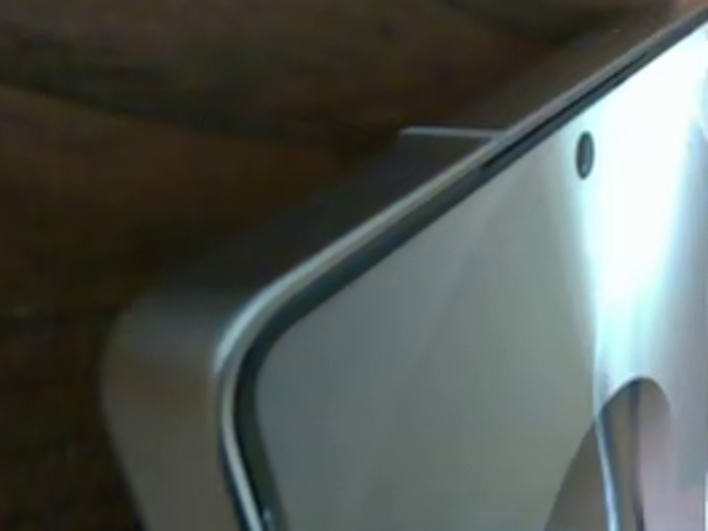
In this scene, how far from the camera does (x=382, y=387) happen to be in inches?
2.36

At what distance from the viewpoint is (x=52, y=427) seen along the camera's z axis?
0.233 feet

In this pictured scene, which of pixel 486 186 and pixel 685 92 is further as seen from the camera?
pixel 685 92

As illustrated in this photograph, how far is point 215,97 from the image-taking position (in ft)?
0.23

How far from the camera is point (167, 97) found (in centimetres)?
7.0

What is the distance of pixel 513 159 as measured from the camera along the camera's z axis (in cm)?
6.8

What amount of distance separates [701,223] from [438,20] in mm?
39

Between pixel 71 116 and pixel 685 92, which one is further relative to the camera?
pixel 685 92

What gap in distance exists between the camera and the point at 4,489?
70 mm

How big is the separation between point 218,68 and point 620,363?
47 millimetres

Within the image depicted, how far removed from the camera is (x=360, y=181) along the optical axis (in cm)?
6.9

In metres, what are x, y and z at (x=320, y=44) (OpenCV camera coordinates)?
(-0.002, -0.018, 0.075)

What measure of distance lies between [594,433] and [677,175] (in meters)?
0.03

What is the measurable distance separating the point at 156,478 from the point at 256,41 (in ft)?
0.12

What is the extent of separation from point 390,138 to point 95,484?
39 millimetres

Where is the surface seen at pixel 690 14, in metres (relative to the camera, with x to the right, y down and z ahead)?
(0.036, -0.027, 0.091)

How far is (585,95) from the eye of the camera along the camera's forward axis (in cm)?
7.7

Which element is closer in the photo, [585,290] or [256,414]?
[256,414]

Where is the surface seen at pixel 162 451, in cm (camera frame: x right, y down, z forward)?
(-1.1, 1.1, 5.3)

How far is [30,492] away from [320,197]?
0.107ft

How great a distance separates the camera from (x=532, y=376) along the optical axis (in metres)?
0.07
